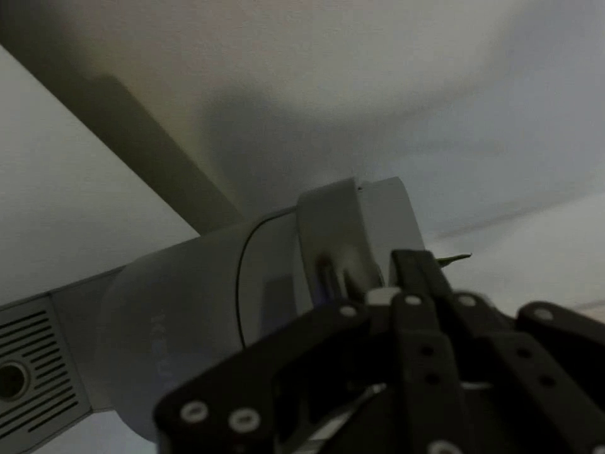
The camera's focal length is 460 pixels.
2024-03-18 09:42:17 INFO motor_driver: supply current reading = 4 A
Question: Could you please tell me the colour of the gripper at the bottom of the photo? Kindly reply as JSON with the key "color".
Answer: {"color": "black"}

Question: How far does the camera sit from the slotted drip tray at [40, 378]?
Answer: 36.7 centimetres

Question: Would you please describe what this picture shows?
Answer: A dim, tilted view shows a gray coffee maker with a slotted drip tray against a pale wall, with part of a mechanical gripper in the foreground.

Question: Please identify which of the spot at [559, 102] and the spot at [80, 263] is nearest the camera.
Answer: the spot at [80, 263]

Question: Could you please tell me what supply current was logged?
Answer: It was 4 A.

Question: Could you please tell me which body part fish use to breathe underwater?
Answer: Fish use their gills to breathe underwater.

